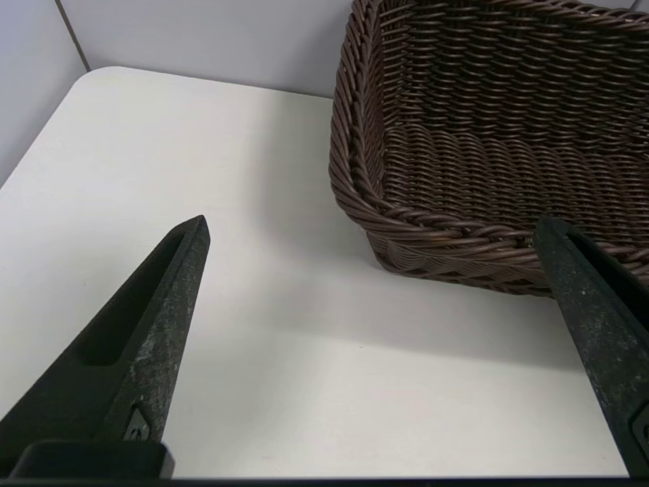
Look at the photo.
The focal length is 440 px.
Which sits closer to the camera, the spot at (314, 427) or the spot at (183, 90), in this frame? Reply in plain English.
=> Should be the spot at (314, 427).
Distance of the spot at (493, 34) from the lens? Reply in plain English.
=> I'd say 288 millimetres.
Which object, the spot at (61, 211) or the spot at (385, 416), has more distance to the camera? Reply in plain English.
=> the spot at (61, 211)
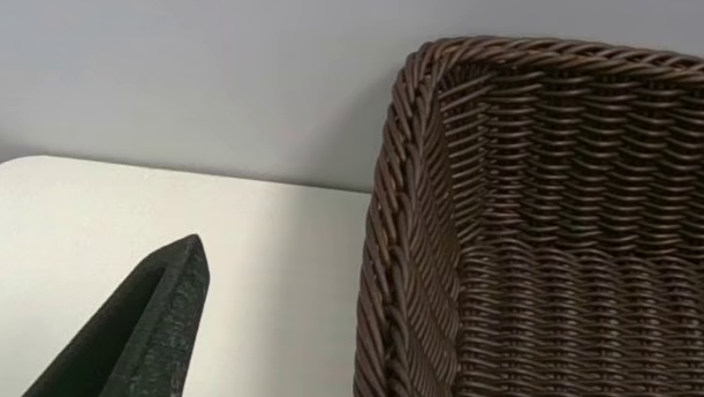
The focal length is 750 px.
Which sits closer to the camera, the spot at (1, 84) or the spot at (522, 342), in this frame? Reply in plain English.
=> Should be the spot at (522, 342).
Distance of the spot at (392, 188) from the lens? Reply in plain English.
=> I'd say 266 millimetres.
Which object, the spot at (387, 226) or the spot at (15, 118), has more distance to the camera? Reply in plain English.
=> the spot at (15, 118)
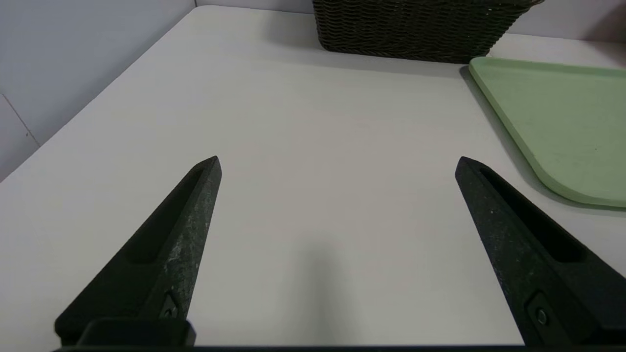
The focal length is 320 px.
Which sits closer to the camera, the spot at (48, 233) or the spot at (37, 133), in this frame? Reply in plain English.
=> Should be the spot at (48, 233).
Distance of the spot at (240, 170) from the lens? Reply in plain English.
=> I'd say 262 millimetres.
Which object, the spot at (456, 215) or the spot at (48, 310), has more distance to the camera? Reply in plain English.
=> the spot at (456, 215)
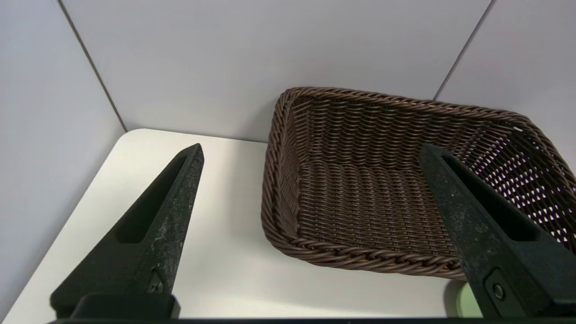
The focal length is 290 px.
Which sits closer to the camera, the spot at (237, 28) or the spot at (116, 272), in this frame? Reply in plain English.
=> Should be the spot at (116, 272).
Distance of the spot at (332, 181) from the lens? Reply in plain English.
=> I'd say 367 millimetres.
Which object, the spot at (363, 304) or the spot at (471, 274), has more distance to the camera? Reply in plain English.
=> the spot at (363, 304)
